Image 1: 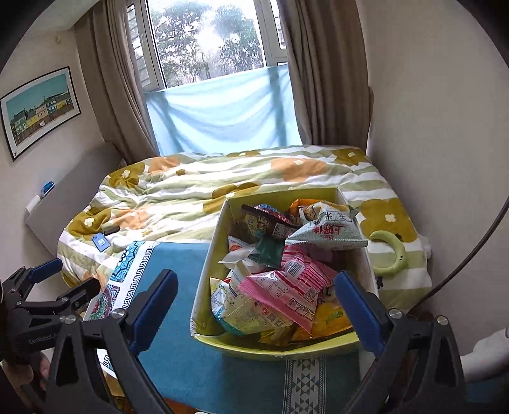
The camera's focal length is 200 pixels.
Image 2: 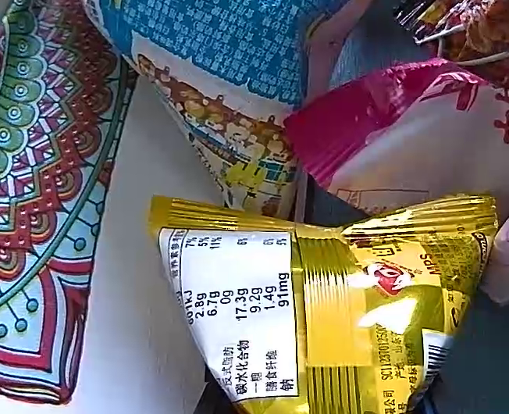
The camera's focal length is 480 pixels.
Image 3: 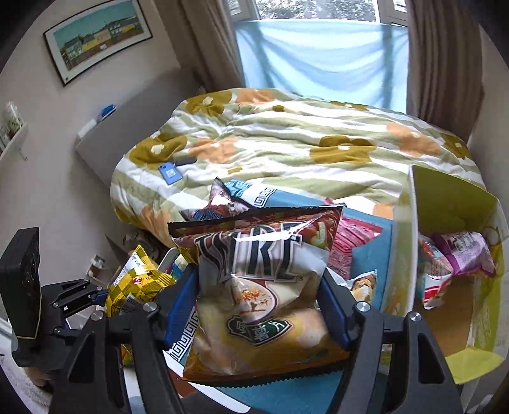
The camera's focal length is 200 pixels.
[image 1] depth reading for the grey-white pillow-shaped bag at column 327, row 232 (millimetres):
245
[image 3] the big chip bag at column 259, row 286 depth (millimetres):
87
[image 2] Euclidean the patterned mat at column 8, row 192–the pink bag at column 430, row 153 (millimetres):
124
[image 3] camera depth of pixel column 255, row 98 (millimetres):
1032
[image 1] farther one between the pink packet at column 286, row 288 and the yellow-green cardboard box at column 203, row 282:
yellow-green cardboard box
